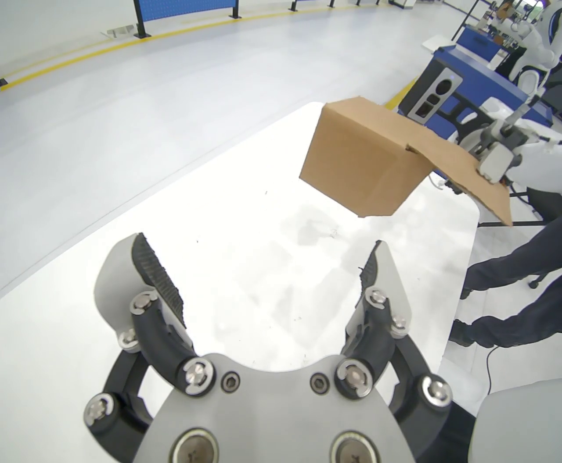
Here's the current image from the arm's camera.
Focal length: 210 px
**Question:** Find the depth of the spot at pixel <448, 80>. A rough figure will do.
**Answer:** It's about 0.2 m away.

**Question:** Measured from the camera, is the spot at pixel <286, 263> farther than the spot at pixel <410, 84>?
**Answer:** no

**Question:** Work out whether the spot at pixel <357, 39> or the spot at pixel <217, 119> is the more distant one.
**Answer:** I'd go with the spot at pixel <357, 39>.

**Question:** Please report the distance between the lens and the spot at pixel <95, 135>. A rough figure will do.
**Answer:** About 1.3 m from the camera.

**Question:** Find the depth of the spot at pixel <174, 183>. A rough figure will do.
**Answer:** The spot at pixel <174, 183> sits about 0.4 m away.

